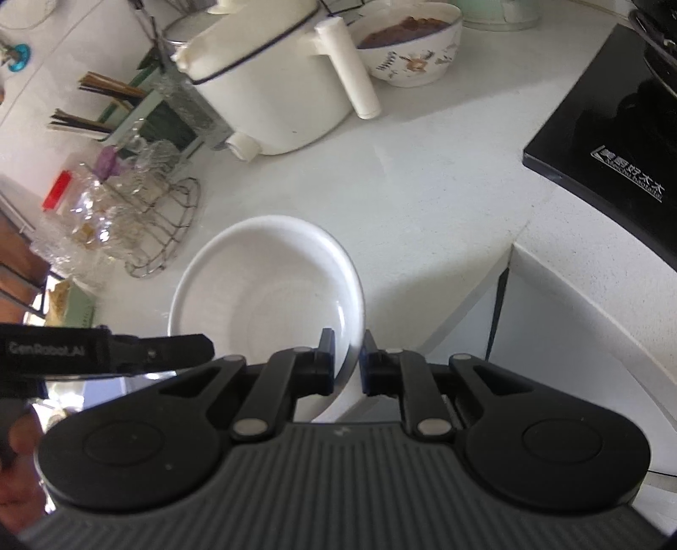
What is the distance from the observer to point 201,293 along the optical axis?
0.538ft

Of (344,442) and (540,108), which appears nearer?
(344,442)

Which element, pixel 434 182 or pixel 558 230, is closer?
pixel 558 230

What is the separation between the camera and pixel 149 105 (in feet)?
1.239

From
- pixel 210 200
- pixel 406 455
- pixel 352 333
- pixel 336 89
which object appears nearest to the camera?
pixel 406 455

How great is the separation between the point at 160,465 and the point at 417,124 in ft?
1.063

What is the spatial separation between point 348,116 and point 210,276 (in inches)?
10.24

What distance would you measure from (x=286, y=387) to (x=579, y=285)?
19.8cm

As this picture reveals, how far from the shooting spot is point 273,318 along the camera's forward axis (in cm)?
17.4

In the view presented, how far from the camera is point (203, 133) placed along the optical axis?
41.4 cm

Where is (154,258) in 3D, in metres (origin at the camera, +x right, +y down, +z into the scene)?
(-0.252, -0.001, 0.365)

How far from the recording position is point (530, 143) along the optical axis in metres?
0.217

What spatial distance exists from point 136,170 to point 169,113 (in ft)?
0.424

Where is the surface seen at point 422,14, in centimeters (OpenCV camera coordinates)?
(10.6, -32.5, 31.1)

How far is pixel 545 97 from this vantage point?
0.803ft

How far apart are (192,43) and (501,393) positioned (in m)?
0.318

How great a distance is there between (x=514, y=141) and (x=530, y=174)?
42mm

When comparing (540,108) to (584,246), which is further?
(540,108)

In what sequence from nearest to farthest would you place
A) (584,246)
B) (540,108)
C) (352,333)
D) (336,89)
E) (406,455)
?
(406,455) → (352,333) → (584,246) → (540,108) → (336,89)

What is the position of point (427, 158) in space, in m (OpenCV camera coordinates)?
(0.076, -0.091, 0.266)

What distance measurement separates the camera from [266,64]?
24.6cm

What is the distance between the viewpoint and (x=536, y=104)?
24.5 centimetres

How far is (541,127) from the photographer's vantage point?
22.0 cm
